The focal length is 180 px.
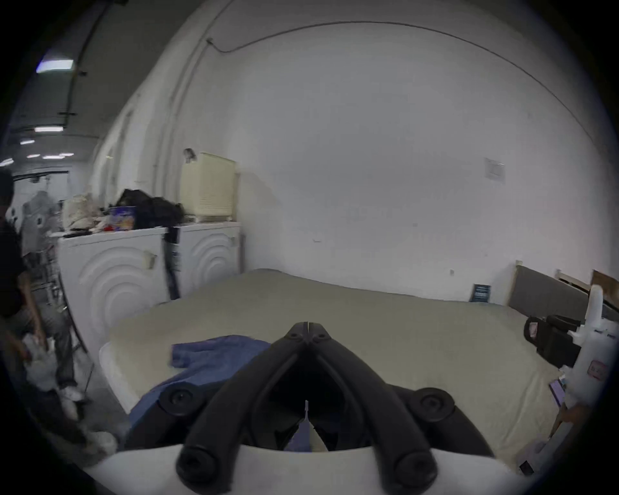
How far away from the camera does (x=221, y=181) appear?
121.6cm

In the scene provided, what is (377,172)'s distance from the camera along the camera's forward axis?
1089mm

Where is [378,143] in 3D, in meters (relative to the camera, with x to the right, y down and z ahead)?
(0.469, -0.712, 1.055)

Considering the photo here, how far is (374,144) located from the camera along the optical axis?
1.065 metres

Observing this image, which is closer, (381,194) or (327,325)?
(327,325)

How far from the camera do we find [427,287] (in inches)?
41.69

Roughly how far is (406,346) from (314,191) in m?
1.075

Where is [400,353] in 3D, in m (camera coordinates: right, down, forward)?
(0.311, 0.361, 0.515)

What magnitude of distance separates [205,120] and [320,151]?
134.6 centimetres

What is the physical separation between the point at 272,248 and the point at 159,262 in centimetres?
82.8

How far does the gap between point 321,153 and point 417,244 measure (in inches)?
35.53

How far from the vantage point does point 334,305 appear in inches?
34.53

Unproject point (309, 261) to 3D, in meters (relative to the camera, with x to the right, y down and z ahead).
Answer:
(-0.006, 0.097, 1.310)

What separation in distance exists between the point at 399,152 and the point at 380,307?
3.254 ft

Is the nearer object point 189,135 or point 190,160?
point 190,160

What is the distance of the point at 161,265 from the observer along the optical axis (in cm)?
71.6

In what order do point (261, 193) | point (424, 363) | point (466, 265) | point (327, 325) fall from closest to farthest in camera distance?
point (424, 363) < point (327, 325) < point (466, 265) < point (261, 193)

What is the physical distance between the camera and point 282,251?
136.9 cm

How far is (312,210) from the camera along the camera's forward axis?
125.9 cm

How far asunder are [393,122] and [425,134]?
240 millimetres

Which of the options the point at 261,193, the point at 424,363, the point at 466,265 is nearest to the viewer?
the point at 424,363

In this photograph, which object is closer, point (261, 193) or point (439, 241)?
point (439, 241)

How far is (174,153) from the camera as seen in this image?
1.346 meters
